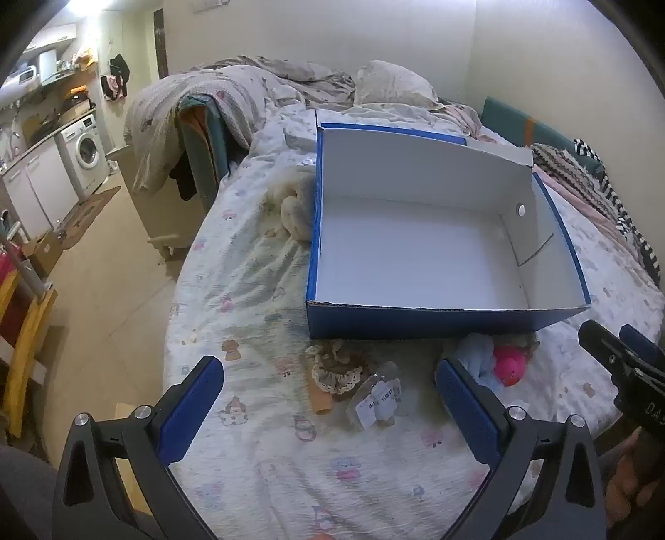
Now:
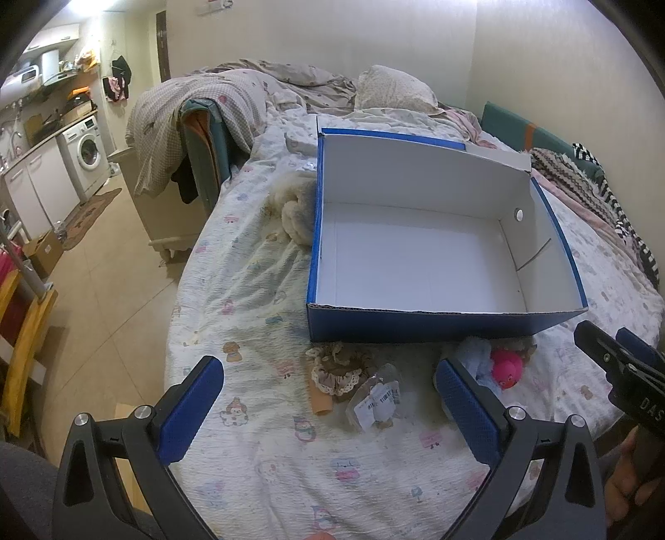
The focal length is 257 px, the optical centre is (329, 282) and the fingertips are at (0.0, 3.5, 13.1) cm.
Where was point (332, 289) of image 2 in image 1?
[331, 285]
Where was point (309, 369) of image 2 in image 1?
[308, 367]
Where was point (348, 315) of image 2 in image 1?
[348, 313]
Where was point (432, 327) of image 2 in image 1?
[433, 324]
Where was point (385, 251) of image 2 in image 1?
[385, 246]
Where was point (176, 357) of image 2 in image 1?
[174, 356]
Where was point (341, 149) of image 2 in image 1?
[341, 143]
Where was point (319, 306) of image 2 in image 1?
[319, 303]
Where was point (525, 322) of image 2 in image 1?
[528, 319]
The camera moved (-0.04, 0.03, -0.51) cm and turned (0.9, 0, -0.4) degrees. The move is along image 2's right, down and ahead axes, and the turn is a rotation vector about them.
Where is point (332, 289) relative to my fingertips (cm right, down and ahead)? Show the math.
Same point in image 1: (331, 285)
Lens distortion: small
Corrected for the turn = (331, 285) rotated by (-0.9, 0, 0.4) degrees = (331, 289)
Disparity in x = 331 - 332 = -1 px, too small to triangulate
Depth ~ 31.9 cm
Right of the camera = (x - centre x) * depth / focal length = (332 - 329) * 31.9 / 257 = 0.4 cm
Down from the camera = (y - centre y) * depth / focal length = (289 - 282) * 31.9 / 257 = 0.9 cm
Offset = (right, down, depth) - fingertips = (0.4, 0.9, 31.9) - (0.0, 3.5, 13.1) = (0.4, -2.6, 18.8) cm
Between the fingers? no
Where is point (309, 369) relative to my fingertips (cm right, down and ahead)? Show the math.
Same point in image 1: (308, 367)
Lens distortion: small
Corrected for the turn = (308, 367) rotated by (-0.9, 0, 0.4) degrees = (307, 371)
Disparity in x = 307 - 309 = -2 px, too small to triangulate
Depth ~ 25.7 cm
Right of the camera ~ -2.2 cm
Down from the camera ~ 9.0 cm
Offset = (right, down, depth) - fingertips = (-2.2, 9.0, 25.7) - (0.0, 3.5, 13.1) = (-2.2, 5.5, 12.6) cm
Between the fingers? no
